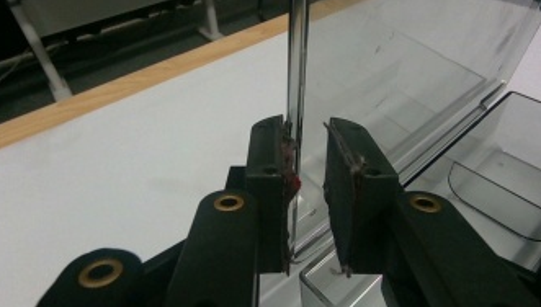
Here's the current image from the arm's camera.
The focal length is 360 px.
Q: Would you say point (509, 232) lies more than 450mm from where the camera is? Return JSON.
A: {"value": false}
Q: If I'm looking through this camera, how far away is point (43, 152) in millimetres? No need to be exact. Return JSON.
A: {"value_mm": 275}
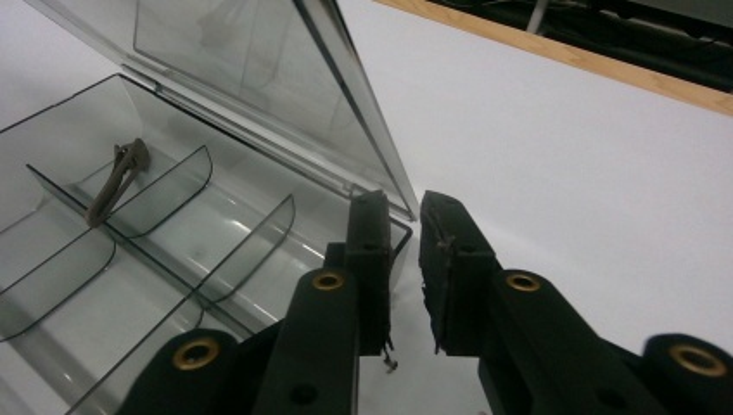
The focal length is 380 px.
Q: Would you say point (82, 246) lies more than 100mm from where the camera is? Return JSON.
A: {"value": true}
Q: If I'm looking through this camera, how far away is point (668, 263) in millimetres? No need to be exact. Return JSON.
A: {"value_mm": 194}
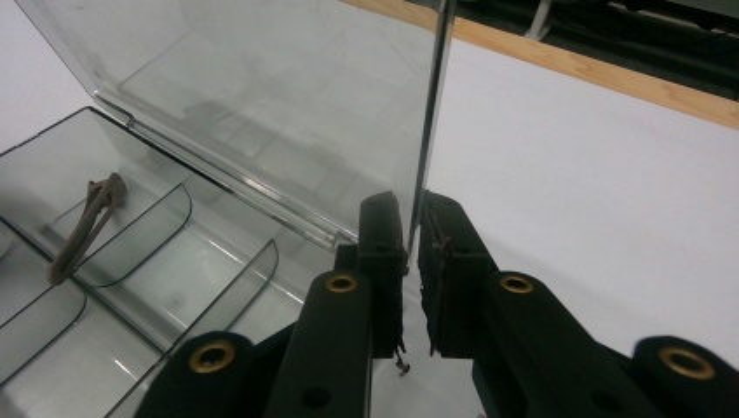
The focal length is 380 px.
Q: Would you say point (124, 134) lies more than 300mm from where the camera is? Return JSON.
A: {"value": false}
Q: If I'm looking through this camera, how far away is point (77, 131) in millimetres? No need to be exact. Return JSON.
A: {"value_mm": 188}
